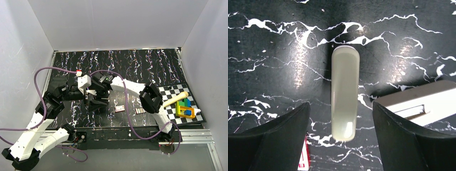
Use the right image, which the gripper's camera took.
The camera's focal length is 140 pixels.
Relative to the camera, the spot at pixel [348, 53] sits at a depth of 5.3 inches.
Straight-line distance, the stapler at [344, 92] to the spot at pixel [276, 124]: 2.9 inches.
The stapler at [344, 92] lies at roughly 5.6 inches from the camera.
